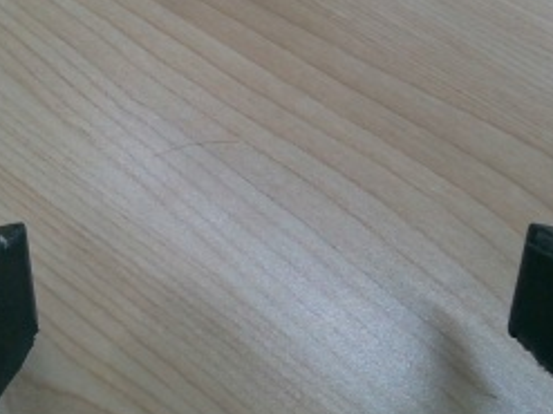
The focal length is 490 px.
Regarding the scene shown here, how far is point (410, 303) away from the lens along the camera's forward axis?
0.120 meters

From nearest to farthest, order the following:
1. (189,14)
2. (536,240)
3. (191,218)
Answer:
(536,240) → (191,218) → (189,14)

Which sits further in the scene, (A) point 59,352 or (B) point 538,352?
(A) point 59,352

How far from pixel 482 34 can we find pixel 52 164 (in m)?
0.140

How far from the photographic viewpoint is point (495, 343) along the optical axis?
11.6cm

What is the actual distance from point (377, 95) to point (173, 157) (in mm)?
64

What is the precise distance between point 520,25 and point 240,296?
0.128 meters

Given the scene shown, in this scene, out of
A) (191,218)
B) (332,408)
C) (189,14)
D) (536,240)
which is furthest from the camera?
(189,14)

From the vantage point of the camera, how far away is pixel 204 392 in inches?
4.24

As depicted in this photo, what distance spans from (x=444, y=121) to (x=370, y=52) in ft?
0.109

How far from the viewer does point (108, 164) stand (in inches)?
5.34

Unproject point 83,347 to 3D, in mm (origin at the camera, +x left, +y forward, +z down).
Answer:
(46, 111, 34)

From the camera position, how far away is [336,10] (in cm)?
16.8

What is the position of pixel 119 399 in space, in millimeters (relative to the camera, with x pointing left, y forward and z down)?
(36, 106, 44)

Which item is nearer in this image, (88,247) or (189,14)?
(88,247)

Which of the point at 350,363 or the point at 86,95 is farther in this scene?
the point at 86,95

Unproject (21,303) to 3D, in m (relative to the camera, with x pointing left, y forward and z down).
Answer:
(0.044, 0.079, 0.017)

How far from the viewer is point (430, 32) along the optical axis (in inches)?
6.44

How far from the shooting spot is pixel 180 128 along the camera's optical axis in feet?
0.467

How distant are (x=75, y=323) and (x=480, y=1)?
6.41 inches

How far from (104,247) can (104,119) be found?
0.140 feet

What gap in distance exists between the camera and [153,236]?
126 mm

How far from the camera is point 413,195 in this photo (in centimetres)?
13.4
